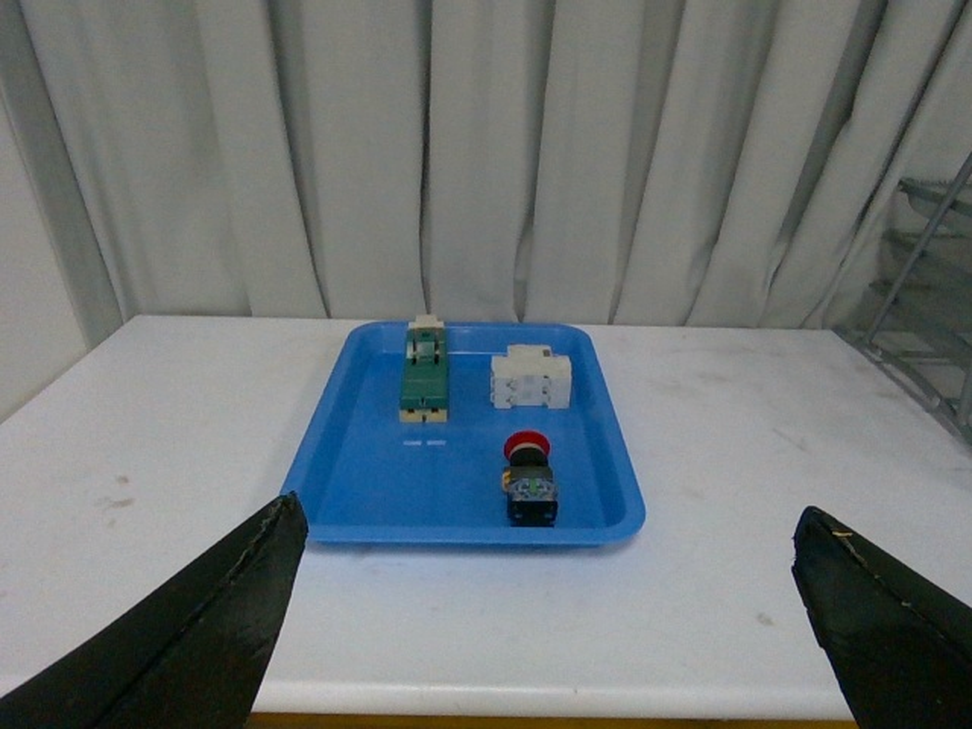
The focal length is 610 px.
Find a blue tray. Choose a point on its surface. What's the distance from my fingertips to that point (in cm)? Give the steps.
Where the fingertips would meet: pixel (539, 501), depth: about 10.2 cm
Blue tray: pixel (375, 479), depth: about 49.5 cm
Ahead = object depth - fingertip depth = 49.5 - 10.2 = 39.3 cm
Right of the fingertips: about -9.9 cm
Down from the fingertips: about 6.4 cm
Distance = sqrt(ahead^2 + right^2 + down^2) = sqrt(39.3^2 + (-9.9)^2 + 6.4^2) = 41.0 cm
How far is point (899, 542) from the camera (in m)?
0.449
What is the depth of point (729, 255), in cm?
67.6
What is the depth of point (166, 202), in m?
0.656
